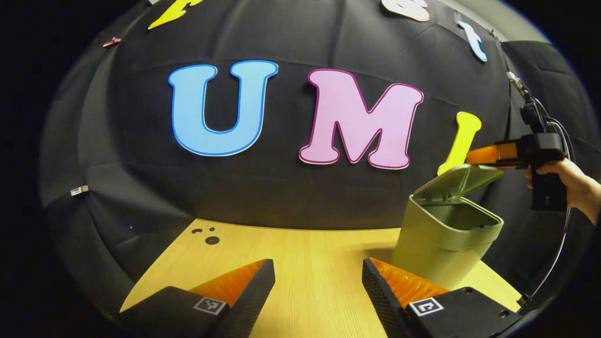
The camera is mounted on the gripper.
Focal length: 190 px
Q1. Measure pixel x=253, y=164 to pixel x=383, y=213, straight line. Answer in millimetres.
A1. 472 mm.

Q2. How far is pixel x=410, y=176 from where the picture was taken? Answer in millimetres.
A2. 532 mm.

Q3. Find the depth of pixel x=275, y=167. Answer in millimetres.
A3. 532 mm.

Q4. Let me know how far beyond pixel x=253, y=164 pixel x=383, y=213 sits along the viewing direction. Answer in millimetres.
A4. 79 mm.

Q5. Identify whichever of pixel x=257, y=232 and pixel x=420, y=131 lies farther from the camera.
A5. Pixel x=257, y=232.

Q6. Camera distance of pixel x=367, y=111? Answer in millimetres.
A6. 478 mm.

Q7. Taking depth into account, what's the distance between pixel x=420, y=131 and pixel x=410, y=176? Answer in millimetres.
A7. 168 mm.

